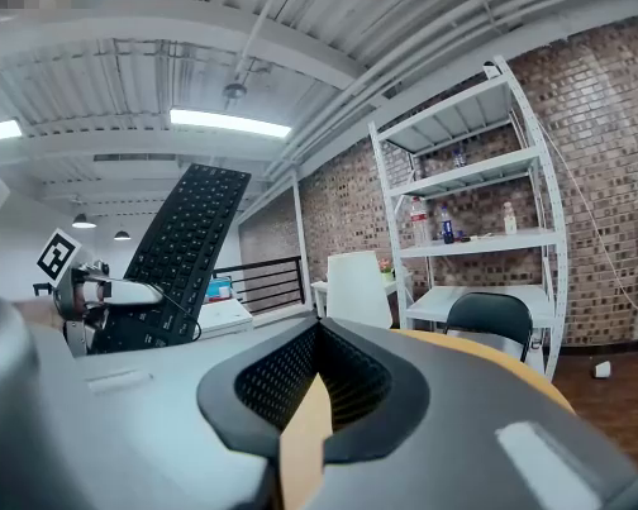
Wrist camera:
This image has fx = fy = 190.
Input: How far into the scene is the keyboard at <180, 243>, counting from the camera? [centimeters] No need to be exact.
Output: 25 cm, roughly.
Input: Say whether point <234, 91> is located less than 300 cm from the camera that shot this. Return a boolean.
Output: true
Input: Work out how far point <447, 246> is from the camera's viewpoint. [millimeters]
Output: Roughly 994 mm.
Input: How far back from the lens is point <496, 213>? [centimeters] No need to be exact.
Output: 114 cm from the camera.
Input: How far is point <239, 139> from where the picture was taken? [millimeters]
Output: 2510 mm from the camera.
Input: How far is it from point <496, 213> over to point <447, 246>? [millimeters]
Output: Best guess: 687 mm.
